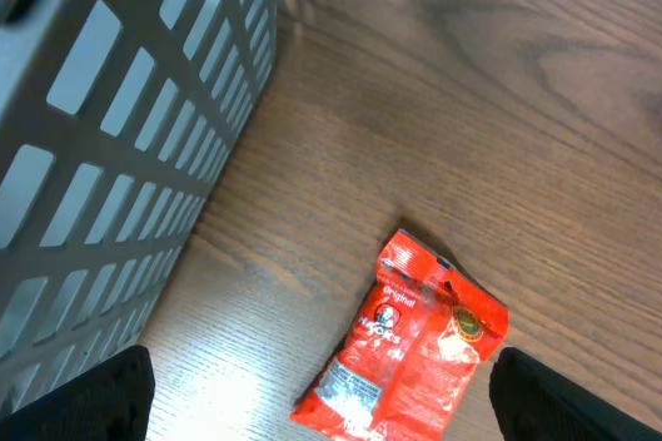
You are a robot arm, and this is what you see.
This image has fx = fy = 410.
How far ahead of the fingertips is the red snack packet, measured along the gripper's pointing direction in inches?
6.2 inches

How far to the left or right of where the gripper is pointing is the red snack packet in inches?
3.1 inches to the right

